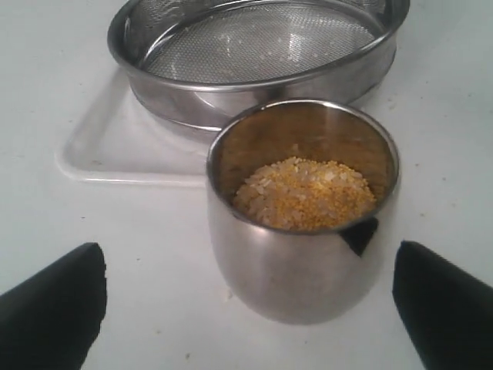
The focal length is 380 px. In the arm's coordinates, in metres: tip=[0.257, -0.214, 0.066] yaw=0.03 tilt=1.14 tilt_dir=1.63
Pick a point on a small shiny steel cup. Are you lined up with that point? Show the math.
Small shiny steel cup: at (290, 275)
Spot straight below the gripper: (253, 290)
Offset right in the image ≈ 0.012 m
Offset up in the image ≈ 0.001 m
Image right, in the arm's axes = (cos(yaw), sin(yaw)) = (cos(0.03), sin(0.03)) = (1.000, 0.030)
Image up, in the arm's axes = (-sin(yaw), cos(yaw)) = (-0.030, 1.000)
Move = offset right × image right + offset up × image up = 0.012 × (1.000, 0.030) + 0.001 × (-0.030, 1.000) = (0.012, 0.001) m
New position = tip + move = (0.257, -0.214) + (0.012, 0.001) = (0.269, -0.213) m
Length of the move = √(0.012² + 0.001²) = 0.012 m
Lined up (within 0.02 m)? 0.012 < 0.02, so yes
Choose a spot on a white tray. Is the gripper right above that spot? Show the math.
White tray: at (119, 144)
Spot straight below the gripper: (253, 290)
Offset right in the image ≈ -0.091 m
Offset up in the image ≈ 0.131 m
Image right, in the arm's axes = (cos(yaw), sin(yaw)) = (cos(0.03), sin(0.03)) = (1.000, 0.030)
Image up, in the arm's axes = (-sin(yaw), cos(yaw)) = (-0.030, 1.000)
Move = offset right × image right + offset up × image up = -0.091 × (1.000, 0.030) + 0.131 × (-0.030, 1.000) = (-0.095, 0.128) m
New position = tip + move = (0.257, -0.214) + (-0.095, 0.128) = (0.162, -0.086) m
Length of the move = √((-0.095)² + 0.128²) = 0.159 m
Lined up (within 0.02 m)? 0.159 ≥ 0.02, so no
